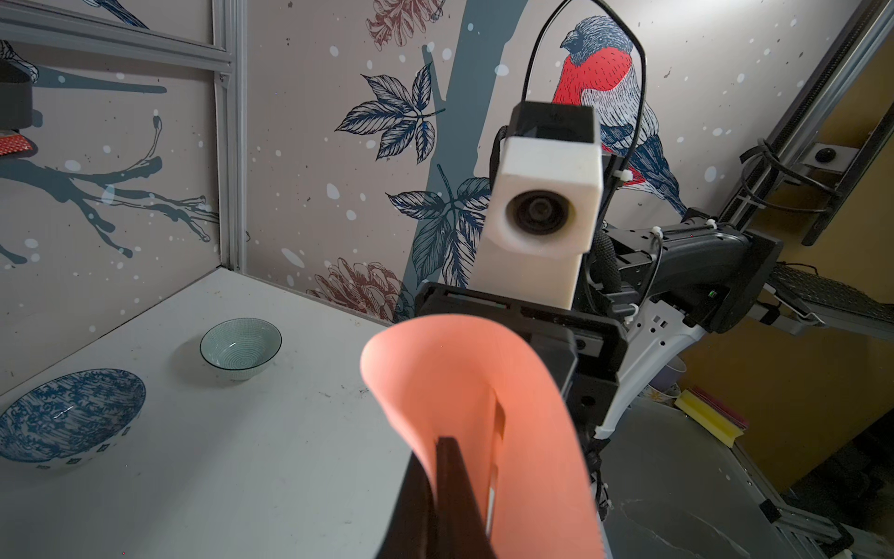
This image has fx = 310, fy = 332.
**Question:** What's the small bowl at (240,346)'s width? [centimeters]
**Answer:** 10.4 centimeters

**Question:** Find the real distance, not the image one, between the small bowl at (240,346) and the blue patterned bowl at (85,394). [centimeters]
**Answer:** 18.2 centimeters

